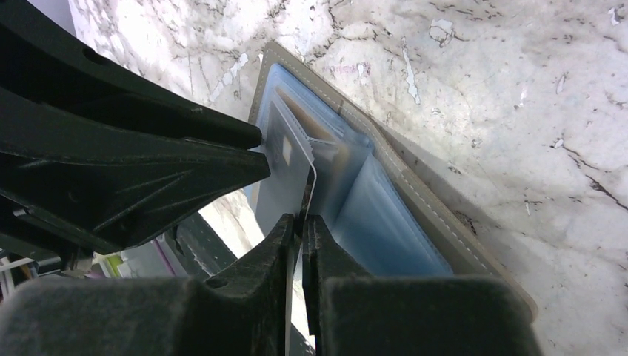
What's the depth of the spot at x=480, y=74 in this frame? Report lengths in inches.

3.9 in.

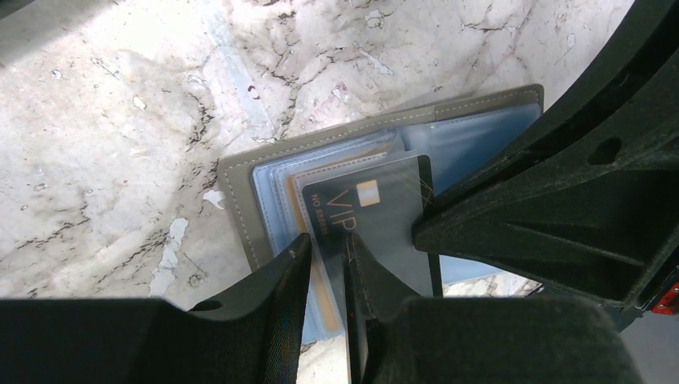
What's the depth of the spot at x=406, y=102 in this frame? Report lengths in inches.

6.6 in.

